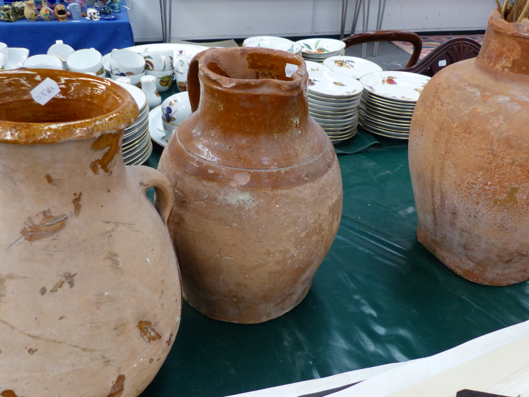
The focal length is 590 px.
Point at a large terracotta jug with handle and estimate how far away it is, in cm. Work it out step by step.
Position in the image: (250, 186)
Edge pixels: (250, 47), (252, 321)
Apparent span = √((252 - 250)² + (321 - 47)²) = 274 px
Real span ≈ 37.7 cm
Distance from the camera = focal length × real span / apparent span = 590 × 37.7 / 274 = 81.2 cm
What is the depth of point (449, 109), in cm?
94.9
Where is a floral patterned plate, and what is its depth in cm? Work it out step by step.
Position in the image: (395, 84)
Edge pixels: (361, 82), (424, 87)
Apparent span = √((424 - 361)² + (87 - 82)²) = 63 px
Real span ≈ 15.6 cm
Distance from the camera = focal length × real span / apparent span = 590 × 15.6 / 63 = 146.1 cm
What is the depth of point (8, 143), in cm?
61.1
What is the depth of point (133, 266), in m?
0.685
